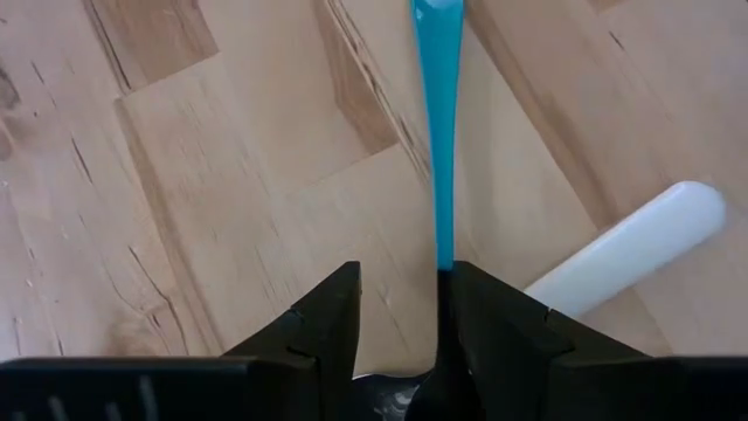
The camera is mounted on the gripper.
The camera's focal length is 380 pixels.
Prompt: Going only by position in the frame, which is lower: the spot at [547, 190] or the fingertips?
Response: the fingertips

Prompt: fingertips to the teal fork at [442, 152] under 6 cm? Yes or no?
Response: yes

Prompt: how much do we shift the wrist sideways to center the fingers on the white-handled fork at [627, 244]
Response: right: 0.061 m

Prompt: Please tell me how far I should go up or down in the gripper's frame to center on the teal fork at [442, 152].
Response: up: 0.033 m

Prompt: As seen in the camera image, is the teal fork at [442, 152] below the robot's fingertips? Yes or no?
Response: no

